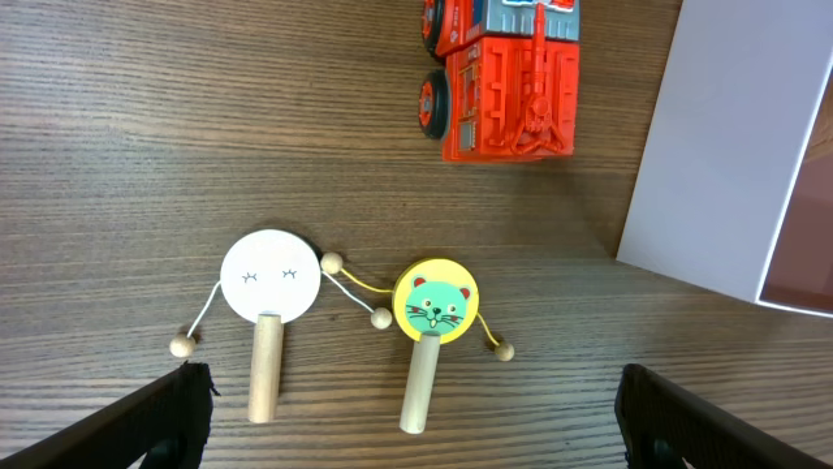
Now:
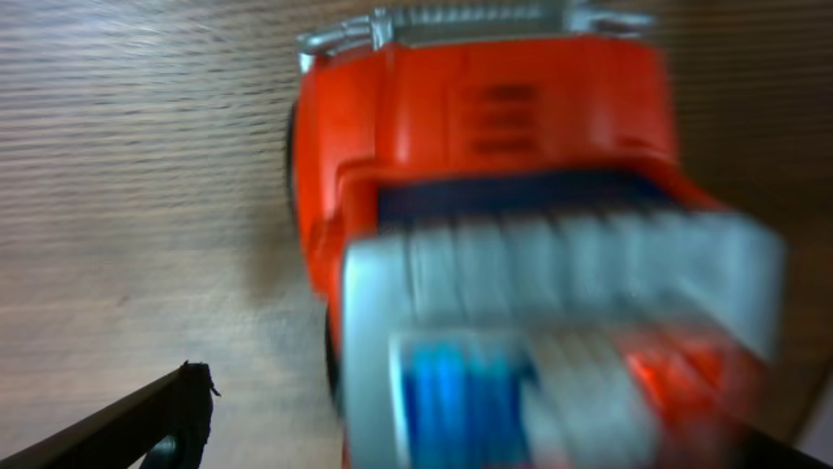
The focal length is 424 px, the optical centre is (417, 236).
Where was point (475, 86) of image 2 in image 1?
out of view
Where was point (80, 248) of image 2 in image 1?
[303, 51]
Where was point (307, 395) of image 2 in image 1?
[397, 163]
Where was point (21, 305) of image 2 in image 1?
[259, 79]
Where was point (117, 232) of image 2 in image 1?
[325, 46]
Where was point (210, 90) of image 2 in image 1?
out of view
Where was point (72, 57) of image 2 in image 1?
out of view
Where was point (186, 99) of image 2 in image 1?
out of view
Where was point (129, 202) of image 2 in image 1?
[336, 31]
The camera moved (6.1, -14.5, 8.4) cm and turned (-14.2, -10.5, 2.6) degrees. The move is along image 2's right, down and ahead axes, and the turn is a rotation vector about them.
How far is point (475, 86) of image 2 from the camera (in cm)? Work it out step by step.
Same point in image 1: out of view, so can't triangulate
Estimated depth ~ 5.9 cm
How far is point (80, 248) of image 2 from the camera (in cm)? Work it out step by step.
Same point in image 1: (303, 51)
Lens distortion: small
With the camera's turn undone = (303, 51) rotated by (14.2, 10.5, -2.6) degrees = (361, -78)
Shift in y = -78 - 248 = -326 px
Pixels from centre = -78 - 236 = -314 px
Depth = (focal length * move down - pixels from centre * move ahead) / shift = (424 * (-14.5) - (-314) * 8.4) / (-326) = (-6148 - (-2637.6)) / (-326) = -3510.4 / (-326) = 10.8 cm
